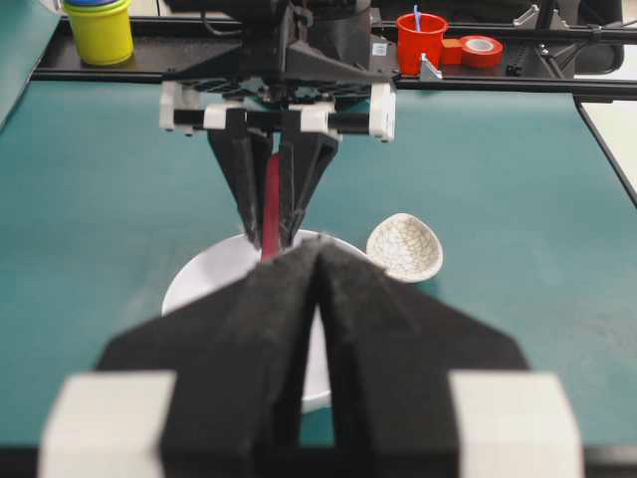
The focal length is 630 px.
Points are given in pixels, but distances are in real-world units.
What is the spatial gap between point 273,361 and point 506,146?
2.201ft

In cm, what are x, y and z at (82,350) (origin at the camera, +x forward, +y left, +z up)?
(46.5, 16.6, -8.5)

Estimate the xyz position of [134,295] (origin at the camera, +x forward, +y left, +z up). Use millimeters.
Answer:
(508, 138, -49)

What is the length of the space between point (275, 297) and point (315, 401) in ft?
1.06

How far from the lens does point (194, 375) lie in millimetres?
61

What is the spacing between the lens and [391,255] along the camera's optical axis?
527 millimetres

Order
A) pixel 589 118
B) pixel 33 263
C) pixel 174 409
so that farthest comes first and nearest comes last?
pixel 589 118, pixel 33 263, pixel 174 409

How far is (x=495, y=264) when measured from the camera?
1.790 feet

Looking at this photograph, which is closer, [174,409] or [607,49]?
[174,409]

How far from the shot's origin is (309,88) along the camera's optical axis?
1.072 feet

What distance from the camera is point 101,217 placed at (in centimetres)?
58.2

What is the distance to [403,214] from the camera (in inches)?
22.47

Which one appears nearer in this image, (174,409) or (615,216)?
(174,409)

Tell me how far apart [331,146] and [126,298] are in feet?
0.82

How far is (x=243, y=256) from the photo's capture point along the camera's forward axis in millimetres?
500

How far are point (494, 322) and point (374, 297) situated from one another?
0.44m

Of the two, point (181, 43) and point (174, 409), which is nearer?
point (174, 409)

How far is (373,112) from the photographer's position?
1.034ft

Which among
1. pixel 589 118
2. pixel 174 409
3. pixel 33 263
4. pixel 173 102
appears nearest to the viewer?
pixel 174 409

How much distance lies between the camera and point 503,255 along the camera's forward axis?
55.5 cm

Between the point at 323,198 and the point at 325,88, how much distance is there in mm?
286

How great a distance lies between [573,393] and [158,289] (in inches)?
12.72

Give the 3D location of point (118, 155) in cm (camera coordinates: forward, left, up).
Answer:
(65.8, 19.6, 8.2)
